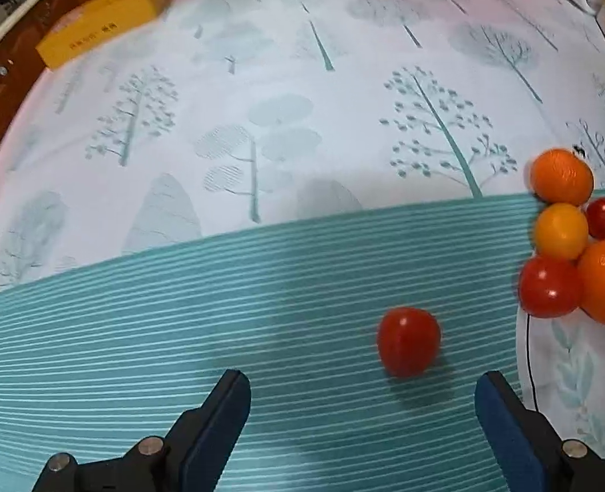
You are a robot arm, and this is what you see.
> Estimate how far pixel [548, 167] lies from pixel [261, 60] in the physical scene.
22.7 cm.
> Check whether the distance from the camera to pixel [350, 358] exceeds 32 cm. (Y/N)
N.
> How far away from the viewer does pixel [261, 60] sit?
26.1 cm.
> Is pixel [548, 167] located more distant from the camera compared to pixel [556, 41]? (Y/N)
N.
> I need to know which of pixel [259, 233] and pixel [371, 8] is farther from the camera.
Pixel [371, 8].
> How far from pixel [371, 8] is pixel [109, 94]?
26.5 cm.
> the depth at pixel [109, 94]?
27.8 cm.
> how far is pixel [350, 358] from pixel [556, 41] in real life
39.2 cm.
